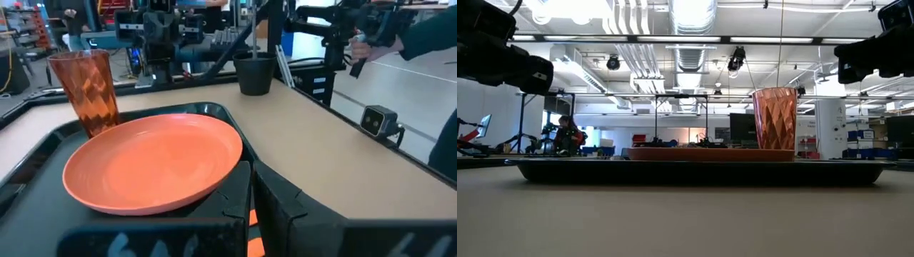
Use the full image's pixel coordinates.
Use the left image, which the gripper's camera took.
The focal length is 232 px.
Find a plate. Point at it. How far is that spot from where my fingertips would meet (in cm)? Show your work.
Where the fingertips would meet: at (252, 171), depth ≈ 11.0 cm
Plate: at (154, 171), depth ≈ 35.3 cm
Ahead = object depth − fingertip depth = 35.3 − 11.0 = 24.3 cm
Right of the fingertips ≈ -12.6 cm
Down from the fingertips ≈ 4.3 cm
Distance = √(ahead² + right² + down²) = √(24.3² + (-12.6)² + 4.3²) = 27.7 cm
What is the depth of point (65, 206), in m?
0.304
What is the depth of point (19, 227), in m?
0.277
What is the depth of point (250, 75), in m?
0.612
